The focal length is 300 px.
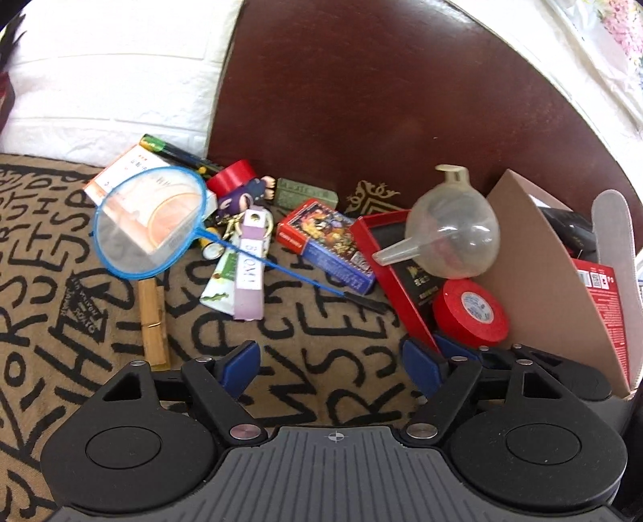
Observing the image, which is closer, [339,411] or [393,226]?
[339,411]

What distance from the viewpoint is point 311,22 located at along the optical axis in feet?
0.599

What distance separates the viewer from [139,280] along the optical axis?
17.6cm

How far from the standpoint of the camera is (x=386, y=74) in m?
0.222

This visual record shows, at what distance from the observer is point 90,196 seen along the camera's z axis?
18.4 cm

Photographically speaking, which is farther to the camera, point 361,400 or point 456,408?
point 361,400

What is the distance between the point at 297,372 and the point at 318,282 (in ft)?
0.264

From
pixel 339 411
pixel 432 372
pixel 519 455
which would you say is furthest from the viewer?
pixel 339 411

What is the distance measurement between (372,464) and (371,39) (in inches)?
11.01

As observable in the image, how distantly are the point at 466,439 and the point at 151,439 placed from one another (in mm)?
69

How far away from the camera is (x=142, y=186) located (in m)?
0.197

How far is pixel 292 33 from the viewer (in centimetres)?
18.9

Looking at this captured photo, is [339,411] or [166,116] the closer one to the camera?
[339,411]

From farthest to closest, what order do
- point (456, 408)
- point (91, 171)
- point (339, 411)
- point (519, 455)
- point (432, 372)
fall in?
point (91, 171) → point (339, 411) → point (432, 372) → point (456, 408) → point (519, 455)

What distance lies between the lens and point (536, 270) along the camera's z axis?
9.11 inches

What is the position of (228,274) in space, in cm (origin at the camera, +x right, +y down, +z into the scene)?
(-7.3, 0.1, 19.9)

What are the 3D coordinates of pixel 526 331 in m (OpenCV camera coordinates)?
(0.176, 0.053, 0.231)

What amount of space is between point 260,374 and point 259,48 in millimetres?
253

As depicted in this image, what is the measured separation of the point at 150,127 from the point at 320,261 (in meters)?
0.227

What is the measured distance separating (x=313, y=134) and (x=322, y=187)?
0.200ft

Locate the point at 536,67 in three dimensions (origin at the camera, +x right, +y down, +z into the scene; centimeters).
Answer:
(21.3, -21.6, 20.4)

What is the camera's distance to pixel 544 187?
31.5 centimetres

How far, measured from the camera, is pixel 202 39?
0.188 metres
